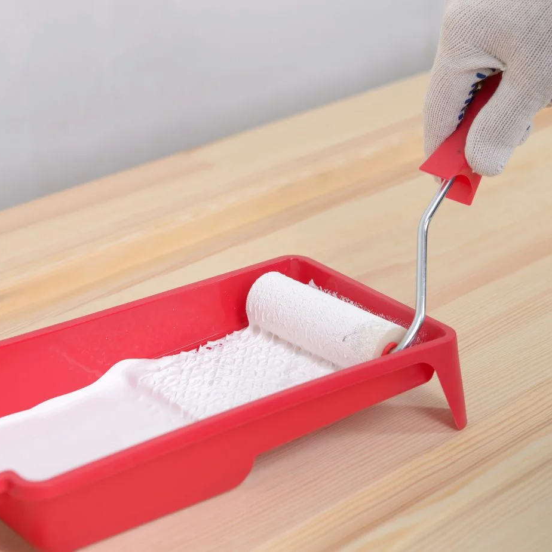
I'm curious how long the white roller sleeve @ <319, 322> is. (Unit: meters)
0.102 meters
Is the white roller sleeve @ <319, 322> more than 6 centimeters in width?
no
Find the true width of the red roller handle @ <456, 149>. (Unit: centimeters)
3.4 centimeters
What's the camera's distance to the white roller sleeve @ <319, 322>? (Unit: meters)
0.972 meters
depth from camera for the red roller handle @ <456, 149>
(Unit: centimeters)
98.7 centimeters
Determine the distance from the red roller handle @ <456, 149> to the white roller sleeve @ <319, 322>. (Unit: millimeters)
147 millimeters
